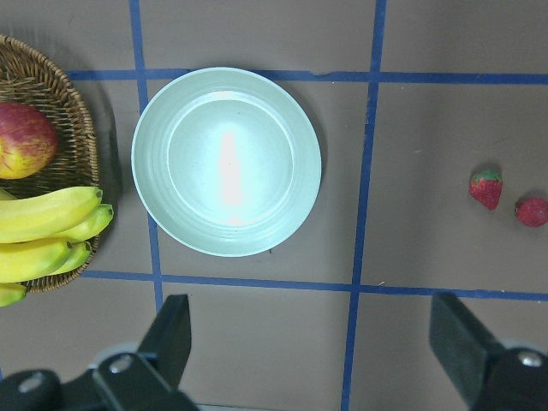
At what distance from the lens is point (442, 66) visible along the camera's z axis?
39.0 cm

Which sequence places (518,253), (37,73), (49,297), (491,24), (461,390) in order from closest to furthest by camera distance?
(461,390)
(491,24)
(37,73)
(518,253)
(49,297)

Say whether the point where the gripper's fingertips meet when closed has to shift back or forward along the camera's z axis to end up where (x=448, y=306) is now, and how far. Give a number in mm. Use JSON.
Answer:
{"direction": "back", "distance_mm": 30}

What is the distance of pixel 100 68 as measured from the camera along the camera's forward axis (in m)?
0.416

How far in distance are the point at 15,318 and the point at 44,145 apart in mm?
272

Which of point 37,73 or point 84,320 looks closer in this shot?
point 37,73

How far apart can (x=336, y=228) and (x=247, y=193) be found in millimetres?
108

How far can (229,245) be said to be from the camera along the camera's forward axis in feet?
1.458

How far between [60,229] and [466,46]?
420 mm

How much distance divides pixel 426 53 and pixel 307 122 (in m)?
0.133

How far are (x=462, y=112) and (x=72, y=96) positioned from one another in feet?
1.271

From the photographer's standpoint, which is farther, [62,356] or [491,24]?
[62,356]

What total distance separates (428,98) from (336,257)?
19.7 cm

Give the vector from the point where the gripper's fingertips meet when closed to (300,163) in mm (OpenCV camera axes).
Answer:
(9, -81, 258)

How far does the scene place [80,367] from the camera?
542 millimetres

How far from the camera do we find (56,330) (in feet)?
1.725

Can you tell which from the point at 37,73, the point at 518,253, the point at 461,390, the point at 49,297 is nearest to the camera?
the point at 461,390

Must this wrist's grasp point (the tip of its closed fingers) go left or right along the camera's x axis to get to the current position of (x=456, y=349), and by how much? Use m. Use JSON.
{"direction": "right", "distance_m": 0.042}

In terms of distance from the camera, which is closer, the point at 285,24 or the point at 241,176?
the point at 285,24

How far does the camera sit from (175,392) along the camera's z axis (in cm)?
8.2

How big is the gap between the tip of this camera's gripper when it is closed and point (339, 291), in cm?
32.8

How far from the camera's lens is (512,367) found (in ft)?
0.313

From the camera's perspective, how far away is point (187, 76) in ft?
1.270

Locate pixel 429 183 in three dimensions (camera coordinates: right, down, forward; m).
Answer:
(0.158, -0.022, 0.427)

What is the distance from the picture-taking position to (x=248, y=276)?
0.478 meters

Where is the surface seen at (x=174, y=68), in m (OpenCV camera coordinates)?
(-0.110, -0.139, 0.411)

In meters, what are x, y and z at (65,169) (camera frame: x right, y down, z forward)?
(-0.241, -0.039, 0.446)
